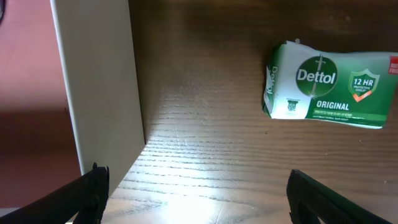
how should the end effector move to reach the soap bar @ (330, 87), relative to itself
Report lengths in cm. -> 9.2 centimetres right, 2.8 centimetres up and 6.2 centimetres forward to reach the soap bar @ (330, 87).
